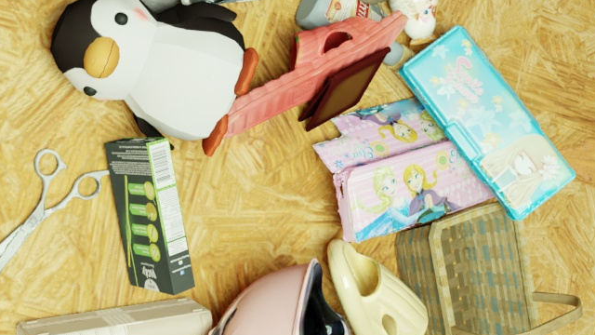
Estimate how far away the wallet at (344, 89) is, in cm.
97.4
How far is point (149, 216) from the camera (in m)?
0.83
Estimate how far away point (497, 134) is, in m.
0.99
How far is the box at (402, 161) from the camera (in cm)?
101.9
